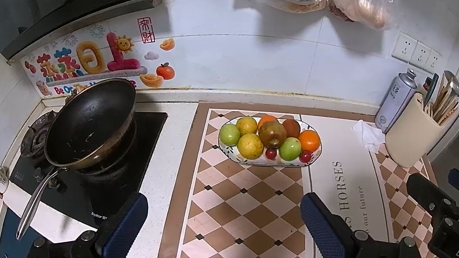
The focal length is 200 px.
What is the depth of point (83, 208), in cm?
40.3
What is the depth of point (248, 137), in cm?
45.3
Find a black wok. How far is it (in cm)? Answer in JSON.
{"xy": [92, 125], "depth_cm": 50.6}
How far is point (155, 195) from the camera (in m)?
0.437
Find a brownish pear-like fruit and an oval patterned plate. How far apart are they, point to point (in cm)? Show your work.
Brownish pear-like fruit: at (272, 133), depth ≈ 42.8 cm
Oval patterned plate: at (285, 162), depth ≈ 46.7 cm
Difference in the image plane ≈ 8.4 cm
Depth difference = 46.7 - 42.8 = 3.9 cm
Distance = √(difference in the image plane² + depth difference²) = √(8.4² + 3.9²) = 9.3 cm
